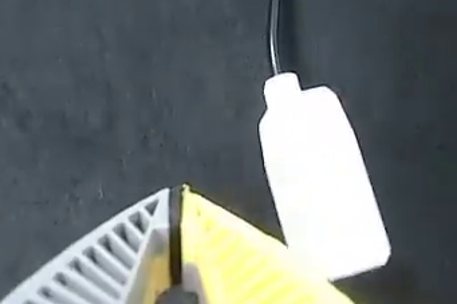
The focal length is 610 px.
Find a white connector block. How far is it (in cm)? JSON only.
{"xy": [323, 180], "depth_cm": 16.1}
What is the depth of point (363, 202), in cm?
15.8
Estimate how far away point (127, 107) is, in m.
0.192
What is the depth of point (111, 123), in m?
0.191
